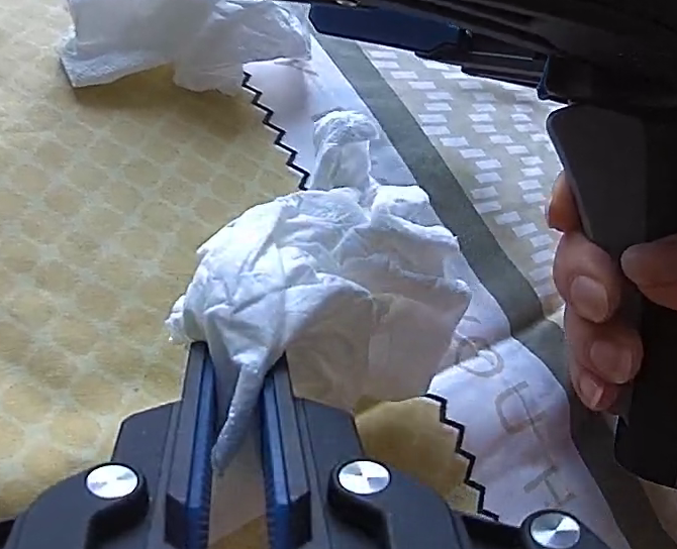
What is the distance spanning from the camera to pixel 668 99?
0.133m

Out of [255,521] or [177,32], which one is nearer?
[255,521]

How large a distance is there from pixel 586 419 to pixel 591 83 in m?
0.116

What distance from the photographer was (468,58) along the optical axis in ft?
0.734

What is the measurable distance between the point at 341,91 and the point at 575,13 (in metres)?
0.140

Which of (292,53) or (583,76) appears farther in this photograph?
(292,53)

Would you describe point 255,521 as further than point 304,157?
No

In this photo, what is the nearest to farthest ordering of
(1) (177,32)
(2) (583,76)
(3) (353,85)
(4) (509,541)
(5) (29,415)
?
(4) (509,541) < (5) (29,415) < (2) (583,76) < (1) (177,32) < (3) (353,85)

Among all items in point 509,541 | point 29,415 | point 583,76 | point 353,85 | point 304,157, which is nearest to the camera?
point 509,541

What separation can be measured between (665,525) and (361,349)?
16.0 cm

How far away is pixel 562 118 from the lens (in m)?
0.160

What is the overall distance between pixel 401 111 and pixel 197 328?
0.171m

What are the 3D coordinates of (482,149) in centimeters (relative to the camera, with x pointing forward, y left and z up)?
(26.9, -6.5, 5.4)

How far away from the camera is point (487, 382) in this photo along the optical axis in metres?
0.190

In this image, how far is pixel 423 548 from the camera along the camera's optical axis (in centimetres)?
7.0

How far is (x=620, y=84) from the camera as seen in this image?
5.58 inches

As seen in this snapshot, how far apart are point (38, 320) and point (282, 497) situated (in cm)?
8.7

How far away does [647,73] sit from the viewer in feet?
0.425

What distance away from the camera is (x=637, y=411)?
16.4 cm

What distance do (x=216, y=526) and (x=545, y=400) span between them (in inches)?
4.73

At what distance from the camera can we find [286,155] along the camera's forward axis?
0.684 feet

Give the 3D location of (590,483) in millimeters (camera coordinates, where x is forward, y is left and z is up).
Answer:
(191, -87, -71)

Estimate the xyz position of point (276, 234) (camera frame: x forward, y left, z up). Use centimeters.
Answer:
(12.5, 1.2, 0.8)
